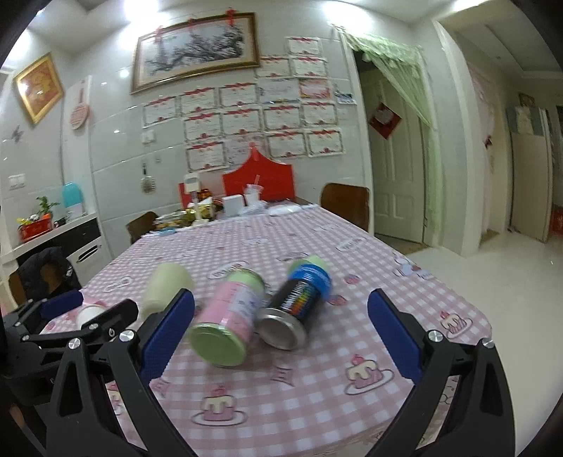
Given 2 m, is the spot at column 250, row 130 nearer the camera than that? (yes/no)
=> yes
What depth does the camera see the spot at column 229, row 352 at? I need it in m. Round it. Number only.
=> 0.20
